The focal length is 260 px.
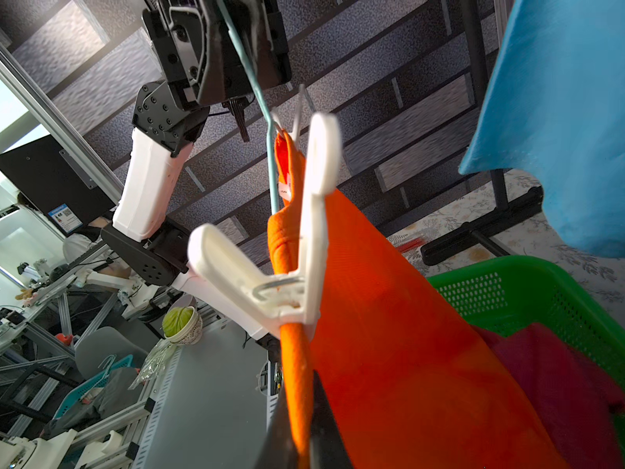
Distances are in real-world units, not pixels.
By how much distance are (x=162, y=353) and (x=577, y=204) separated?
102.4 cm

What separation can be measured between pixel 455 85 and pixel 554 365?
62.3cm

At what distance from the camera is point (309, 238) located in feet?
0.27

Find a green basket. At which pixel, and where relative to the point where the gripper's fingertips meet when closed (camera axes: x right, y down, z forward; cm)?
[529, 292], offset (35.6, 3.7, 35.1)

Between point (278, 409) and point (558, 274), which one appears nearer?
point (278, 409)

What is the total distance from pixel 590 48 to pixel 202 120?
31.1 centimetres

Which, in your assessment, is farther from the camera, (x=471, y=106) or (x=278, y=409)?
(x=471, y=106)

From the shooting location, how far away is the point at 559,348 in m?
0.35

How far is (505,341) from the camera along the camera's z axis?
0.40 m

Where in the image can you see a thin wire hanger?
(272, 179)

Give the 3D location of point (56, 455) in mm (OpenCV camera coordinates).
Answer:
(-724, 580, 698)

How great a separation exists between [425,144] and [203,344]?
86.8 cm

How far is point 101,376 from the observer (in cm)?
101.8

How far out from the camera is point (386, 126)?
2.333 ft

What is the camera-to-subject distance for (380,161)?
0.75 m

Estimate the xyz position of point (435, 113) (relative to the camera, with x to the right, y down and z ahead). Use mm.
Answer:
(323, -299, 719)

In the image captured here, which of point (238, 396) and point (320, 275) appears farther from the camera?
point (238, 396)

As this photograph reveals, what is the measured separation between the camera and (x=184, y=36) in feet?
0.63

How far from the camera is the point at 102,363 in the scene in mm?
1076
